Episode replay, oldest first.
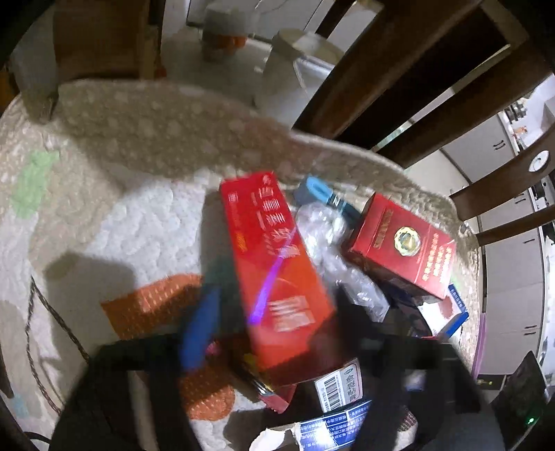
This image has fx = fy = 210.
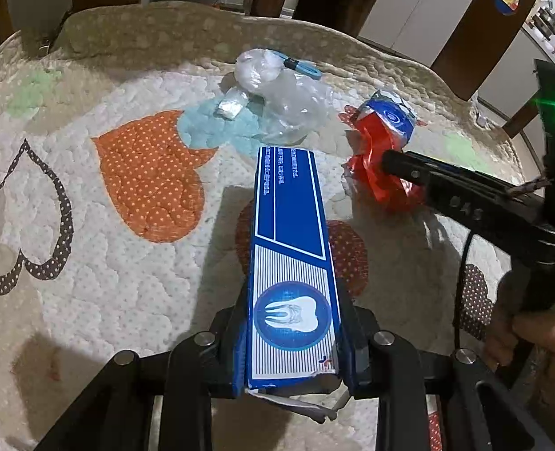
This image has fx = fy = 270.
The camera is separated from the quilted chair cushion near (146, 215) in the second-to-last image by 14.0 cm.
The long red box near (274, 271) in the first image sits 10.7 cm from the camera.
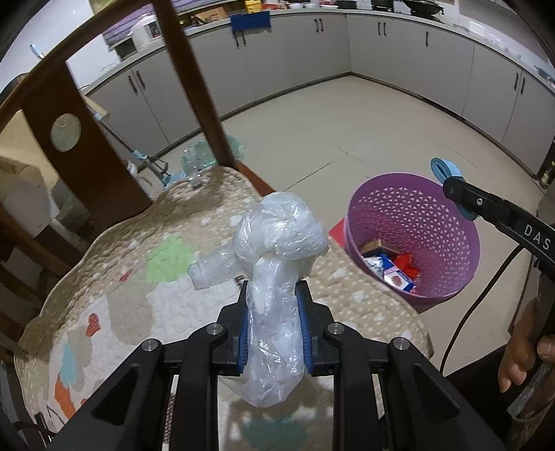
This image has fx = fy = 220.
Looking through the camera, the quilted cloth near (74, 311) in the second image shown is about 12.6 cm away.
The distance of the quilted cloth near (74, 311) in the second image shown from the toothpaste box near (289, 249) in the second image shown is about 13.7 cm.
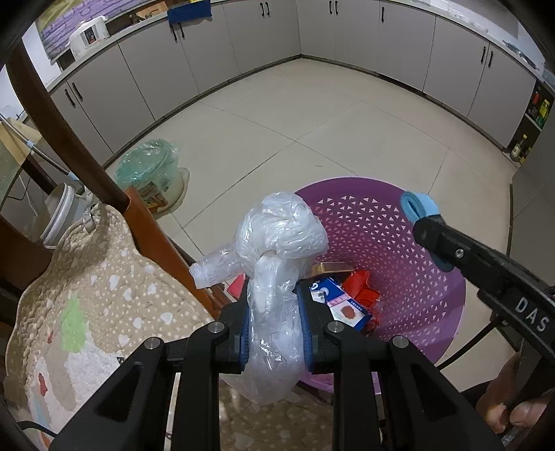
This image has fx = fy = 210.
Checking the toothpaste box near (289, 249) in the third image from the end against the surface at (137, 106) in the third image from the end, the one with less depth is the toothpaste box near (289, 249) in the third image from the end.
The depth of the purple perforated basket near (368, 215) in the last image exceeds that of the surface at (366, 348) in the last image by 19.0 cm.
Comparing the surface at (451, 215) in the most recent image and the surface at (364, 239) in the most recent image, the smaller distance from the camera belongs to the surface at (364, 239) in the most recent image.
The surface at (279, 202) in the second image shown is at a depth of 12.7 cm.
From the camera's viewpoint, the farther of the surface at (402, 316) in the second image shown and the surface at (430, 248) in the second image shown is the surface at (430, 248) in the second image shown.
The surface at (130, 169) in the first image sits 14.2 cm from the camera.
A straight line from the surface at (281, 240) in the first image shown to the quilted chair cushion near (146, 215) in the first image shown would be 10.5 cm long.
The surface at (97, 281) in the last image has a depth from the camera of 17.6 cm.
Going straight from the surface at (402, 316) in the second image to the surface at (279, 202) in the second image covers 12.1 cm.
